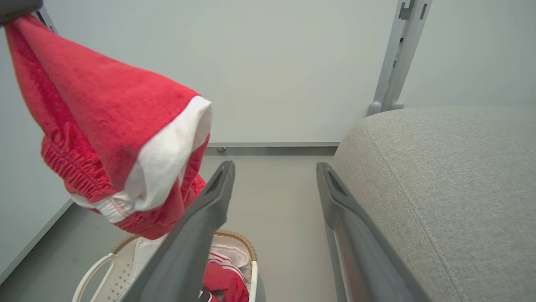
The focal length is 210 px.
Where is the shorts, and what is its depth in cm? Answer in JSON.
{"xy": [104, 109], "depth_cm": 10.8}
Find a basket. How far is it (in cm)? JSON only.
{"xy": [238, 245], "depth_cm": 41.5}
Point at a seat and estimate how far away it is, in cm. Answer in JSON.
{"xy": [439, 175], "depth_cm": 24.9}
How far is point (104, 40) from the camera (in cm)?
58.6
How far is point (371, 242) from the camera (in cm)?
6.4
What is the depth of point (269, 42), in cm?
56.8
